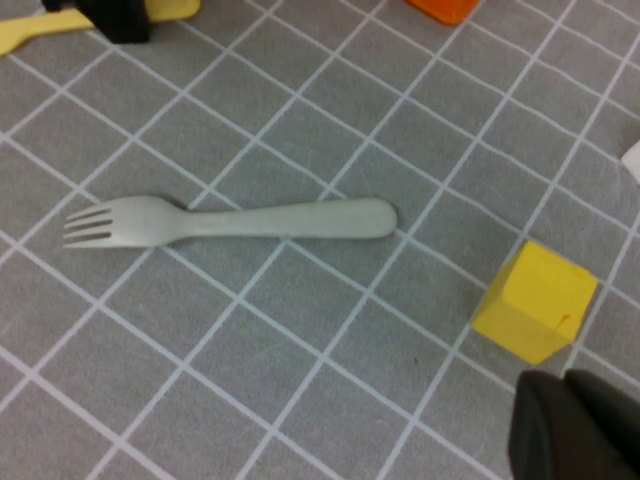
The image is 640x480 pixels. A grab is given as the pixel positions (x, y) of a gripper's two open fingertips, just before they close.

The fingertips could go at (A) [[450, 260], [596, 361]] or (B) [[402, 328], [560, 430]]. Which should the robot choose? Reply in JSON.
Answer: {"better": "A", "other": "misses"}

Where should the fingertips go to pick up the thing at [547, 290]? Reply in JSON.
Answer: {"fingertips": [[466, 278], [579, 343]]}

